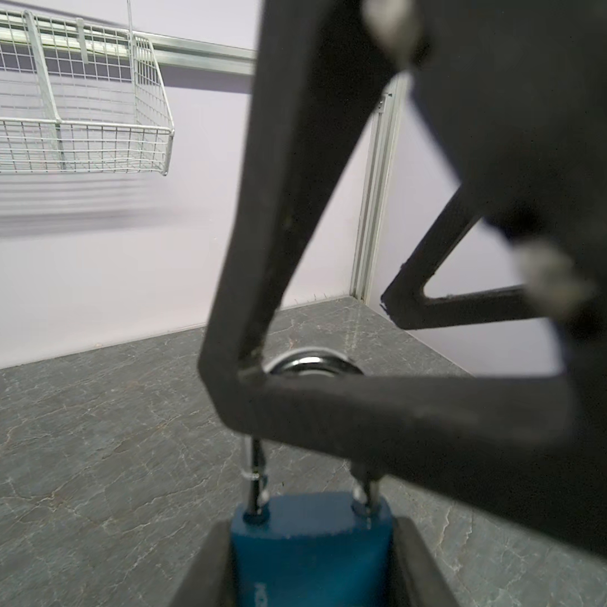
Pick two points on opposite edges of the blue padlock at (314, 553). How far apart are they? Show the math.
Actual size ≈ 3.4 cm
Edges: (234, 551), (388, 556)
Size in the image = √((388 - 234)² + (556 - 551)²) = 154 px
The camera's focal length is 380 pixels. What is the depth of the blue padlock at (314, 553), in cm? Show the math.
Depth = focal length × actual size / size in the image = 380 × 3.4 / 154 = 8.4 cm
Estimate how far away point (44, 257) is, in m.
0.54
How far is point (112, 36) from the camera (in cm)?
45.2
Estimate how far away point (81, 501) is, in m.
0.37
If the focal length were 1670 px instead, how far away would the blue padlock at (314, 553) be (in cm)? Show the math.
Depth = focal length × actual size / size in the image = 1670 × 3.4 / 154 = 36.9 cm
